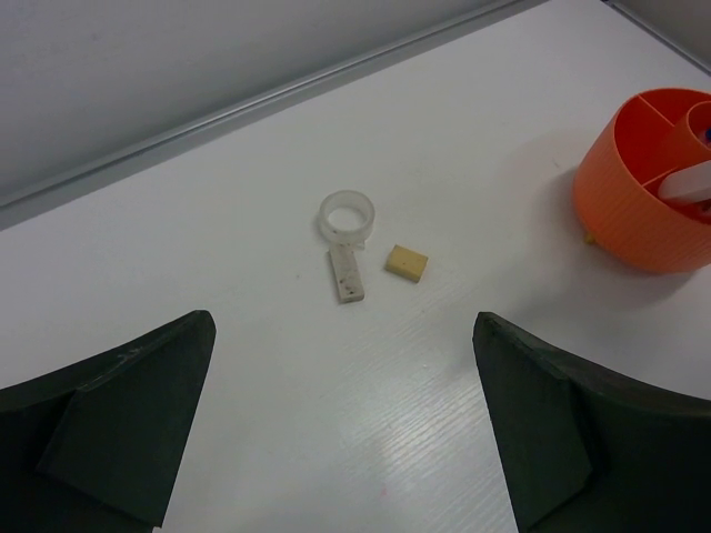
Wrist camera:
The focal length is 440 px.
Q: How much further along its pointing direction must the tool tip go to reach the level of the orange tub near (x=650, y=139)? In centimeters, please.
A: 24.1 cm
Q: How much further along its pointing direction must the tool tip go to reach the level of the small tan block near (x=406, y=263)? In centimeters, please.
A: 16.4 cm
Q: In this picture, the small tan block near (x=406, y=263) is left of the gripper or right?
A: right
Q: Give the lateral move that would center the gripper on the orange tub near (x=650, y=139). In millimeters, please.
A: right: 258 mm
